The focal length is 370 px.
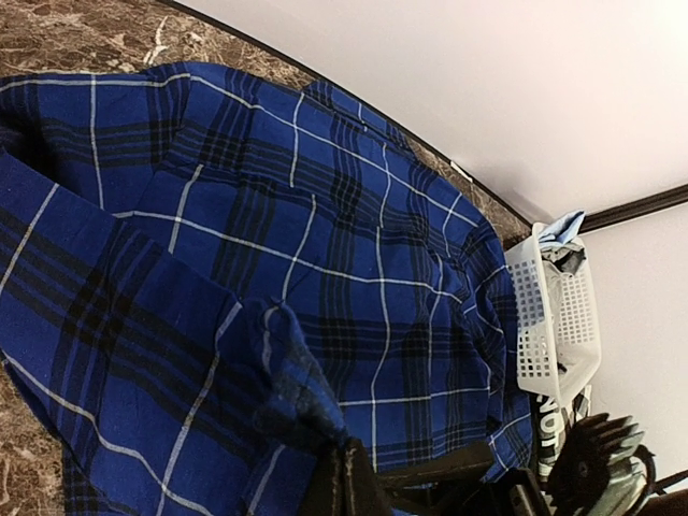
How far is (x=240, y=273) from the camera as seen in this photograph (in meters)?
0.267

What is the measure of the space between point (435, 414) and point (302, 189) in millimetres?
281

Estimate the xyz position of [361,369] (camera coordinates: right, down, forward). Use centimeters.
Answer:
(2.5, 9.9, 32.2)

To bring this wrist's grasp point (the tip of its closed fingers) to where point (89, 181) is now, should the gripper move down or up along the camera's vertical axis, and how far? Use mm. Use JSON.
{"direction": "up", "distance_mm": 106}

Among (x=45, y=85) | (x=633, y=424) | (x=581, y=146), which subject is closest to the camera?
(x=633, y=424)

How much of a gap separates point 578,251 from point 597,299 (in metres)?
0.287

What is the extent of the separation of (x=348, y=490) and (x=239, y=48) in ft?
1.284

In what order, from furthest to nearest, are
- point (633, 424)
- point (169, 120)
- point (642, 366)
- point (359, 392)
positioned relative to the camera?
point (642, 366) > point (359, 392) > point (169, 120) > point (633, 424)

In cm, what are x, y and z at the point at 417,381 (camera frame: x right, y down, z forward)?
(8.7, 12.8, 36.7)

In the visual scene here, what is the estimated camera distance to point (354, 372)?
0.317 metres

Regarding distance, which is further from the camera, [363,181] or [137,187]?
[363,181]

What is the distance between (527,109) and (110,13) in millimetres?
525

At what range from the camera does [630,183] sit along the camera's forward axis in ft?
1.882

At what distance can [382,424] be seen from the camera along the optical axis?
1.082 feet

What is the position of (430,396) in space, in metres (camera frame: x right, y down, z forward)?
(0.105, 0.149, 0.376)

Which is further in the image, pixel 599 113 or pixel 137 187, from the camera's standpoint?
pixel 599 113

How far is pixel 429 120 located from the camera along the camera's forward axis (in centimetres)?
50.1

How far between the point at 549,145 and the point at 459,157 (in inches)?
6.26

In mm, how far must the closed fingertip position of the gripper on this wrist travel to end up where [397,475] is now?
107

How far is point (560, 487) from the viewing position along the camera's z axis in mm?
121

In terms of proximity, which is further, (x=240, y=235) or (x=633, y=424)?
(x=240, y=235)

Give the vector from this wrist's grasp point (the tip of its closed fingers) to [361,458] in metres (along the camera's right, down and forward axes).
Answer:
(0.004, -0.007, -0.013)

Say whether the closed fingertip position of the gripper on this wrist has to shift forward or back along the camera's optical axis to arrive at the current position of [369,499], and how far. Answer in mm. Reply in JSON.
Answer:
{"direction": "back", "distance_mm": 29}

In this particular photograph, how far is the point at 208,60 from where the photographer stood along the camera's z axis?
12.06 inches

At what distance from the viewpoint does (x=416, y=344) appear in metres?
0.375

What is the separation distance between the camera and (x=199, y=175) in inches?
10.35

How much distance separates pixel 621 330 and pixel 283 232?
2.498ft
